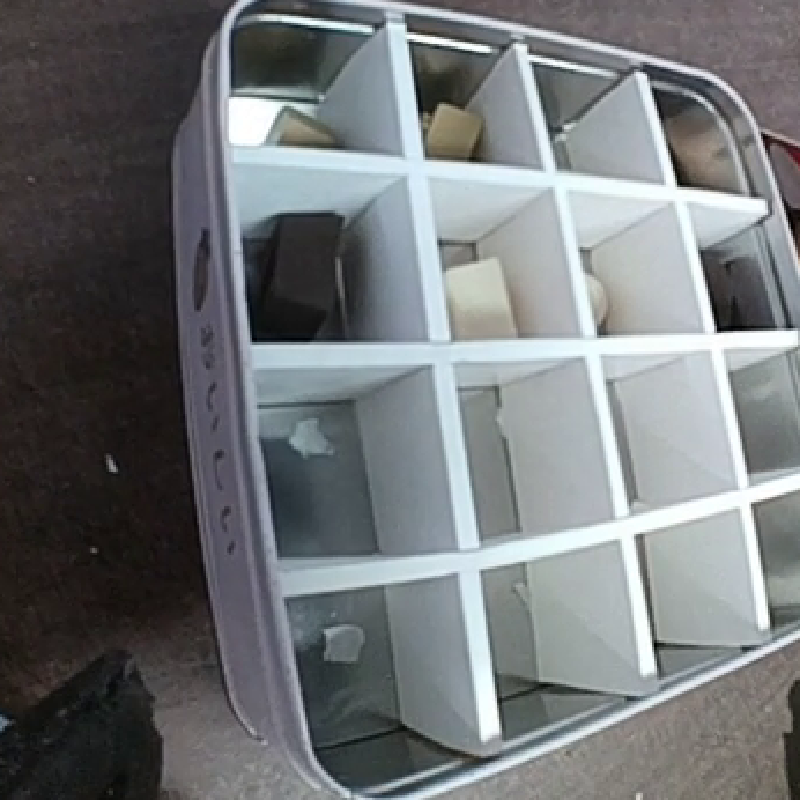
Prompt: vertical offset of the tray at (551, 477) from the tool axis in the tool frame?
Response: Down 4.1 centimeters

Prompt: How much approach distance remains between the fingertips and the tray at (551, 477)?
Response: ~10.6 centimeters

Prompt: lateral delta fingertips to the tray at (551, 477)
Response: Right 2.1 centimeters

